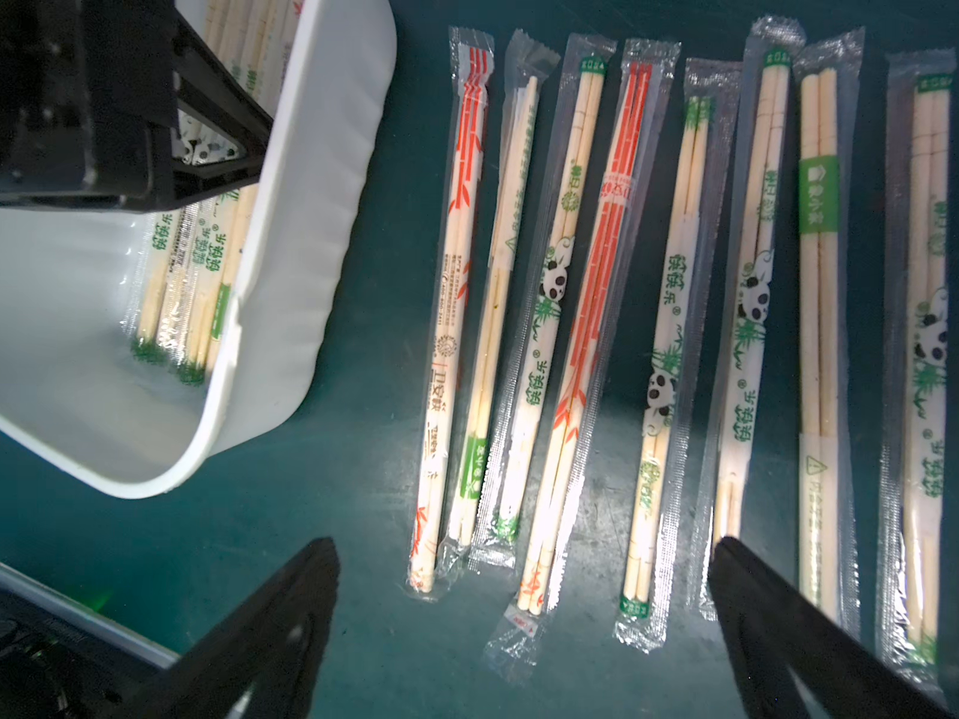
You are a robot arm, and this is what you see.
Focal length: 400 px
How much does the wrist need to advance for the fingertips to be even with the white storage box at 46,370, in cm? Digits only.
11.6
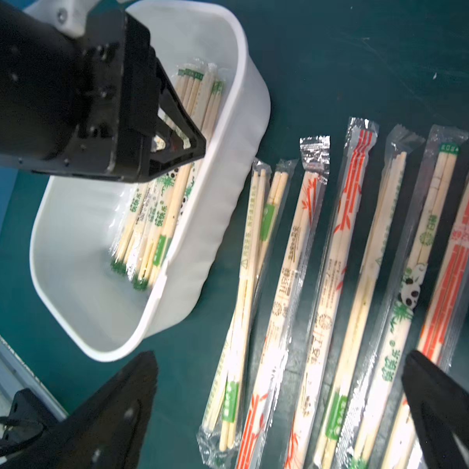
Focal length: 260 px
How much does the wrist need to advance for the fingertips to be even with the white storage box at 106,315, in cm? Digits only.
10.4
